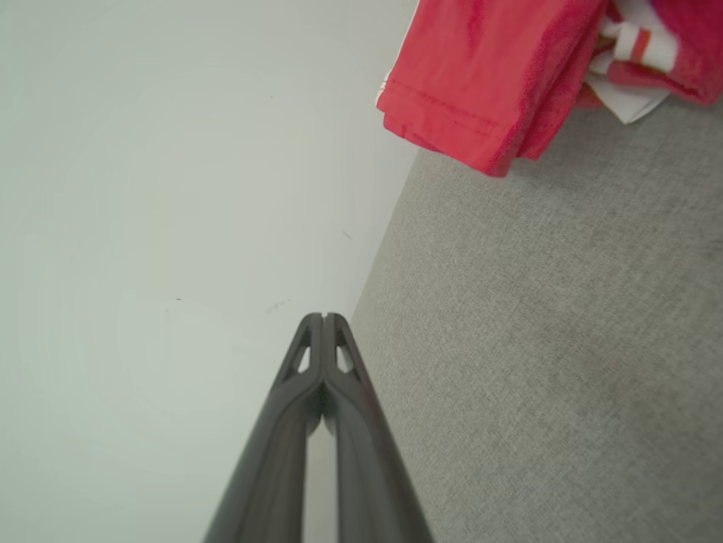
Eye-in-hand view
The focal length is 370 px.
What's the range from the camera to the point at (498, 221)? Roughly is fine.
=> 0.23 metres
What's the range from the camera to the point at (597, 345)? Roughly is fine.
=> 0.15 metres
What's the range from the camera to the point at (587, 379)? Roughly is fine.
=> 0.15 metres
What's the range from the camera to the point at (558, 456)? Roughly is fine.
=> 0.16 metres
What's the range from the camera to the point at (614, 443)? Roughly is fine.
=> 0.14 metres
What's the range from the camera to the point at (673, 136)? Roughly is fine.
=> 0.15 metres
